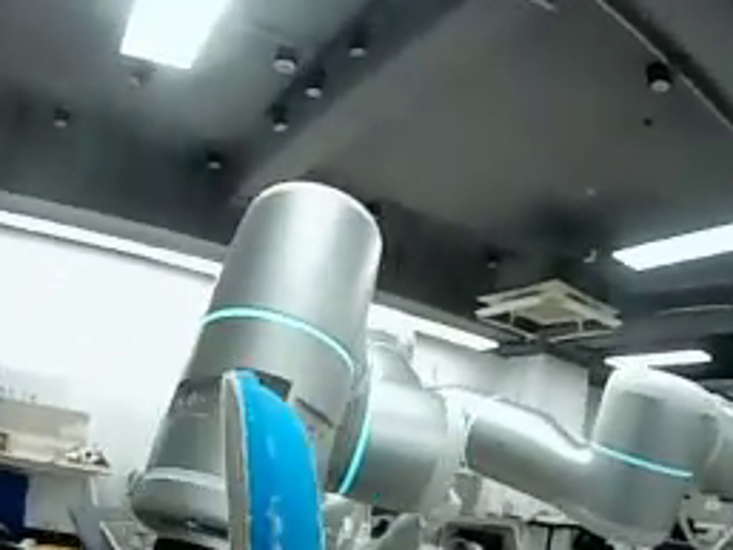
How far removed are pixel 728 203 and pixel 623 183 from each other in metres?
0.935

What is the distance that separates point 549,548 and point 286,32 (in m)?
5.601

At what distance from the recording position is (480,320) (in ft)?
19.756

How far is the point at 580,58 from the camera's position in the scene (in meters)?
3.198

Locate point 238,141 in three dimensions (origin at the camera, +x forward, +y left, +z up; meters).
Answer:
(4.541, 0.962, 1.061)

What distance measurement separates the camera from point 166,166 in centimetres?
472.1

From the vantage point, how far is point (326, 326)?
330 mm

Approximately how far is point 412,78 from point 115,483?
3595mm

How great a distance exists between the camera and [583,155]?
4137 mm

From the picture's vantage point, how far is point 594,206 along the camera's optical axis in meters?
4.813

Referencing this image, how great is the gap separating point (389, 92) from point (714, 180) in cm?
264.4

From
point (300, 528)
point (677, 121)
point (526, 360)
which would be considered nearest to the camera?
point (300, 528)

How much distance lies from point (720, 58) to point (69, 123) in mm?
4511

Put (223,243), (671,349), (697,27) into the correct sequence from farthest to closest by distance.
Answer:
(671,349) → (223,243) → (697,27)

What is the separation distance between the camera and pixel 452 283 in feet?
19.403

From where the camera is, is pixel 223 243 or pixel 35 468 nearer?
pixel 35 468

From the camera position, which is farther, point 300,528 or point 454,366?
point 454,366

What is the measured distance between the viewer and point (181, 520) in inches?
9.93

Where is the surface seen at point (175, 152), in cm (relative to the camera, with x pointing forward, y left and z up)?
(475.4, 153.5, 105.4)

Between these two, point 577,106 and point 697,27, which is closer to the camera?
point 697,27

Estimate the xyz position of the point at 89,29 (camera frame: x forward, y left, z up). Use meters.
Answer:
(3.258, 1.628, 1.601)

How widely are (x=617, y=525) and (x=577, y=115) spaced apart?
363.8 cm

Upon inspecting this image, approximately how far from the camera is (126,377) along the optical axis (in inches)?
177.68
